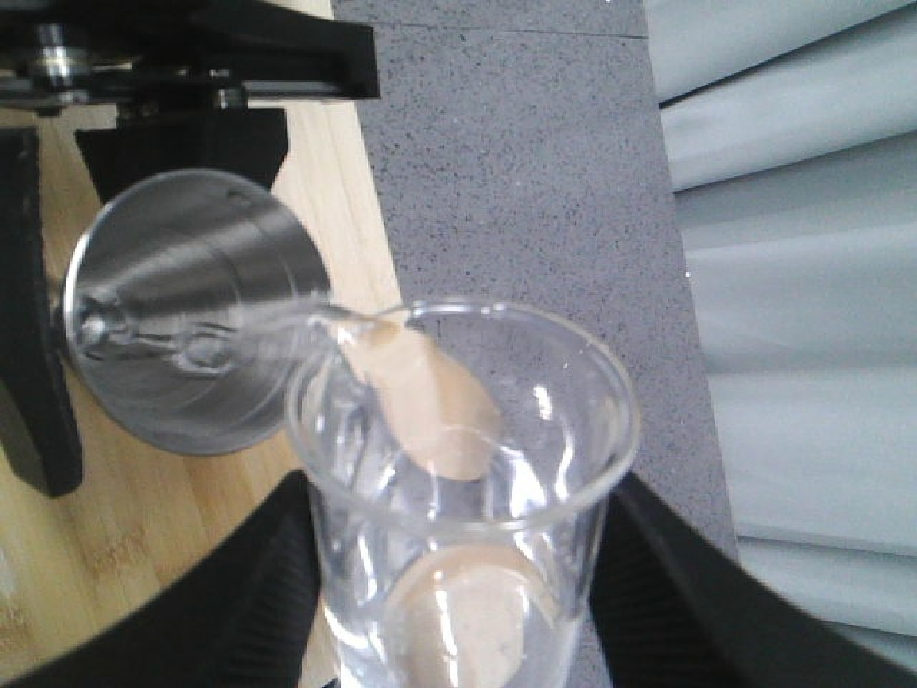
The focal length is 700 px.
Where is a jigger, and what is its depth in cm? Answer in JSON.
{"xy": [192, 257], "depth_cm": 12.5}
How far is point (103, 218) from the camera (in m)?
0.101
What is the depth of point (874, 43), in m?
0.453
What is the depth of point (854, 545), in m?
0.532
